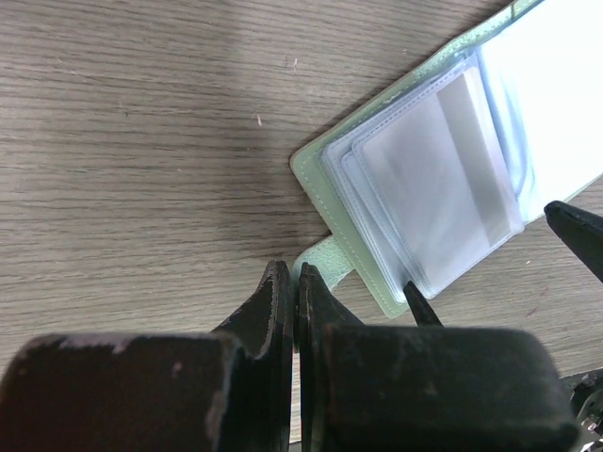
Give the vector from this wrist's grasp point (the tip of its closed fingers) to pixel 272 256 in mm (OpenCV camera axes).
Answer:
(-9, -6, 5)

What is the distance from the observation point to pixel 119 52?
10.9 centimetres

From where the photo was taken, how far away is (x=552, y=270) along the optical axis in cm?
22.3

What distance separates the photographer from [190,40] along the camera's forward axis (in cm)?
11.4

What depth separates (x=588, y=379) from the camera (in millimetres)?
299

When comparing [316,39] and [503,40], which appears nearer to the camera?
[316,39]

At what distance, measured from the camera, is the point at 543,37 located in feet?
0.50

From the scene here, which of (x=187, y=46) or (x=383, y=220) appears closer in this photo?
(x=187, y=46)

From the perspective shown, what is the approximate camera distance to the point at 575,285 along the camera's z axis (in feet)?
0.78

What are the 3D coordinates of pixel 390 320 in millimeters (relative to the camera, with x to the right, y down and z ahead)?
(46, 48, 191)

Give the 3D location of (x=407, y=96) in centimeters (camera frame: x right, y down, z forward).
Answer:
(4.0, -5.0, 14.1)

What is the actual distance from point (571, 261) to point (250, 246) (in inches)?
7.96

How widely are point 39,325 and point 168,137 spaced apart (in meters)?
0.08

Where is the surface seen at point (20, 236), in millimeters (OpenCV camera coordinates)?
(-92, 3, 120)

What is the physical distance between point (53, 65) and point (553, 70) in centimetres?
19.0

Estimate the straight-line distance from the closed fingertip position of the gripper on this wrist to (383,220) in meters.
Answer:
0.04

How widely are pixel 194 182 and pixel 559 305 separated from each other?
243mm

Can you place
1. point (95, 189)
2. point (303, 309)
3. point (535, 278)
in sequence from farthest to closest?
point (535, 278), point (95, 189), point (303, 309)

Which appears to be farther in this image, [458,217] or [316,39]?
[458,217]

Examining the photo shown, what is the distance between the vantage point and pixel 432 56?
141mm

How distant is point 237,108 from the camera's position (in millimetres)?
126

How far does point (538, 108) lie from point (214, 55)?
14.2cm

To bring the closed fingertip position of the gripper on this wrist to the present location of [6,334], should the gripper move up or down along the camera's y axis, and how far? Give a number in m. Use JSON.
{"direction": "down", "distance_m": 0.020}

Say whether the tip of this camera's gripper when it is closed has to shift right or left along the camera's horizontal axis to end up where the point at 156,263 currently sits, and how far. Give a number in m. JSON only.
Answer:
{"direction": "left", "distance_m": 0.051}

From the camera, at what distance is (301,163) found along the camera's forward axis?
14.0 centimetres

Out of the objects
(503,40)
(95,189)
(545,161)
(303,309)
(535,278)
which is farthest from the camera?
(535,278)
